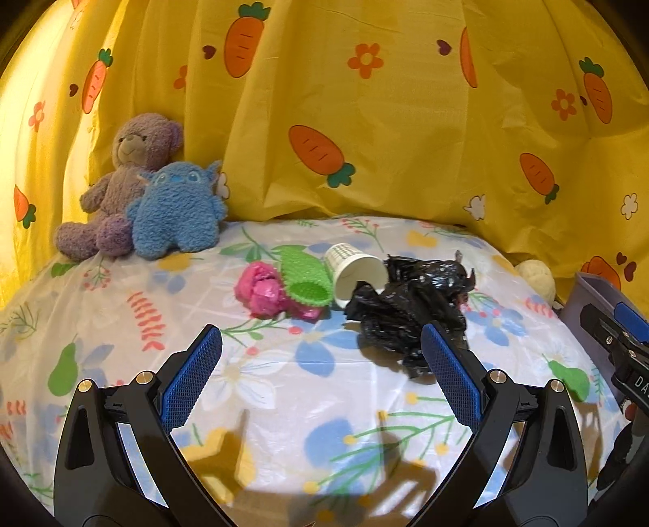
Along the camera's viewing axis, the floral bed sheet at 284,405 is 0.174m out.
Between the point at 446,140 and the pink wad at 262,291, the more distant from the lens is the point at 446,140.
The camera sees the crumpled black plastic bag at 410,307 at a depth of 0.201m.
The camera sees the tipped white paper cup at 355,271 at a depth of 0.272m.
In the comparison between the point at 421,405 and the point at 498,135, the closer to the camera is the point at 421,405.
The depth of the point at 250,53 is 0.343m.
